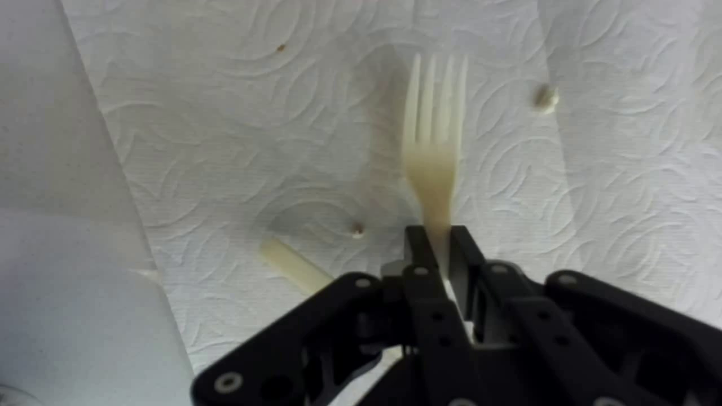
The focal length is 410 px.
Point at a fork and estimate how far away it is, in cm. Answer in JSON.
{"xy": [432, 124], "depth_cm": 17.0}
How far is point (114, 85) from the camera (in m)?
0.153
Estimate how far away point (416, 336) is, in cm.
9.1
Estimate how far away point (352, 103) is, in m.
0.167
